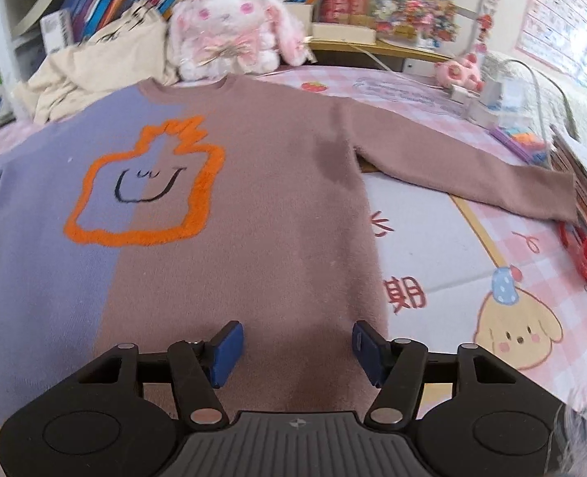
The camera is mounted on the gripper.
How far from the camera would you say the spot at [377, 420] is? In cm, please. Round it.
5 cm
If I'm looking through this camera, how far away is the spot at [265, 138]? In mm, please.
291 mm
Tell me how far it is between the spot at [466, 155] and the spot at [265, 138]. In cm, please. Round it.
23 cm
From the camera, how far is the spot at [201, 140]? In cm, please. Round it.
29 cm
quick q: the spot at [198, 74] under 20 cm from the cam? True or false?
false
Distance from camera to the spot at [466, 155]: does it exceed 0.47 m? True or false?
false
